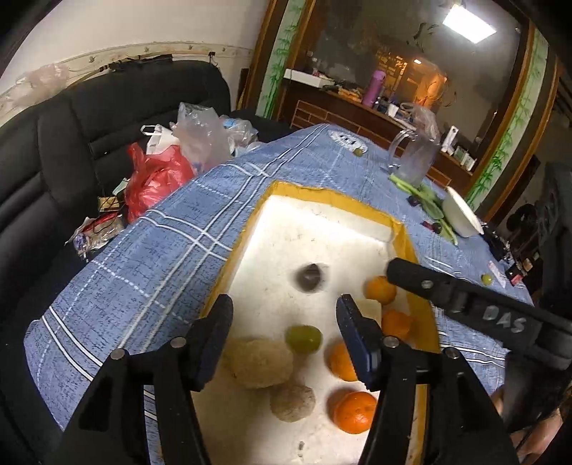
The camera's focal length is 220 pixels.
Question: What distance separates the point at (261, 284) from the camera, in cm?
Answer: approximately 19.7 cm

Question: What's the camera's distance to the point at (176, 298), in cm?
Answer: approximately 15.6 cm

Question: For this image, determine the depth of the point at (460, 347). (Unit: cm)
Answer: approximately 19.6 cm

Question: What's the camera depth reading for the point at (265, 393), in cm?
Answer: approximately 13.2 cm

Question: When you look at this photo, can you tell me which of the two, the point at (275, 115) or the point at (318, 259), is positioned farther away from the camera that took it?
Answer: the point at (275, 115)

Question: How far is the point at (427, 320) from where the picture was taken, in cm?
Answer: approximately 17.0 cm

